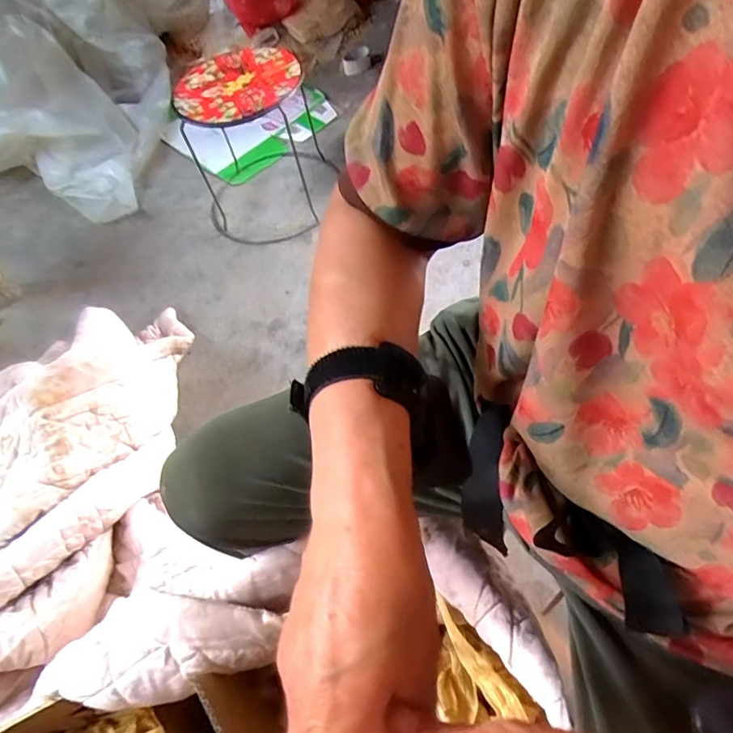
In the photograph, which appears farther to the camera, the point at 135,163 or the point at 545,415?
the point at 135,163

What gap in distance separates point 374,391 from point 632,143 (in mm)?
151

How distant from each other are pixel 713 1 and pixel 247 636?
1.715ft

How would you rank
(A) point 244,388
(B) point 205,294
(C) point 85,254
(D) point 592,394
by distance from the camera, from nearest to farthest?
(D) point 592,394
(A) point 244,388
(B) point 205,294
(C) point 85,254

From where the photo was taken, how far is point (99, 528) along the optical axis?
2.406 feet

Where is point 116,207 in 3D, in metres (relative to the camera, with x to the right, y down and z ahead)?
(-0.669, -0.425, 1.340)

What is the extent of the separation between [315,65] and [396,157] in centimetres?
169.4

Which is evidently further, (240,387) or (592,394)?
(240,387)

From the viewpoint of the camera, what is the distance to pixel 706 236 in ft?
0.524

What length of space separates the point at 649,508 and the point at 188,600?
403 mm

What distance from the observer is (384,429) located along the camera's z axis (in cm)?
24.5

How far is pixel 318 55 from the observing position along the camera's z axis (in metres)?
1.693

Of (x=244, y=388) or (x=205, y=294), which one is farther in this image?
(x=205, y=294)

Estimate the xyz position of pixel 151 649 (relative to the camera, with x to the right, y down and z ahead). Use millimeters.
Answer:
(-201, 264, 469)

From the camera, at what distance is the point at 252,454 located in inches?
15.28

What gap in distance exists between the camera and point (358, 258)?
299 mm

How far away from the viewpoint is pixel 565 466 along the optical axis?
27.7 centimetres

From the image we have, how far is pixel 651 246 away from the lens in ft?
0.594

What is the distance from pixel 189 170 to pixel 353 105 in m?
0.547

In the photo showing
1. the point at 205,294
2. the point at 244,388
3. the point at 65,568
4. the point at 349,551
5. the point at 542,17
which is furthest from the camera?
the point at 205,294

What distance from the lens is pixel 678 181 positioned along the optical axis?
16.3 centimetres

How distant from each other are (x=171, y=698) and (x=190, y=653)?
2.26 inches

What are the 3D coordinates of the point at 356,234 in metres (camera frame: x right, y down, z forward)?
(-0.006, -0.081, 0.306)
